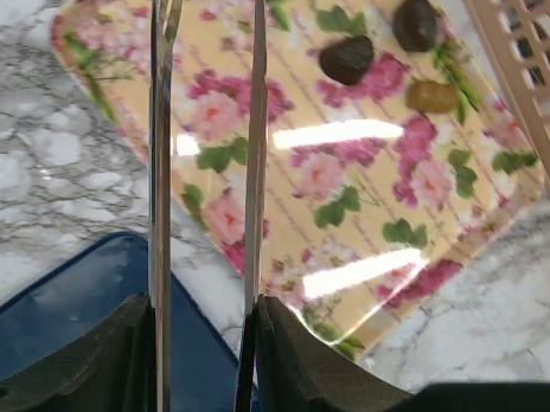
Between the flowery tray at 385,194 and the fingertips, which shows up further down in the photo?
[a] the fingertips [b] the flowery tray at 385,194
[a] the fingertips
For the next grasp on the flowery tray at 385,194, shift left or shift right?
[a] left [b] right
[b] right
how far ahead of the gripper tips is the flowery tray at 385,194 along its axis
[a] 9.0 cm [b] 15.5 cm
[b] 15.5 cm
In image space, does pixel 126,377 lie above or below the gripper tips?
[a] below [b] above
[a] below
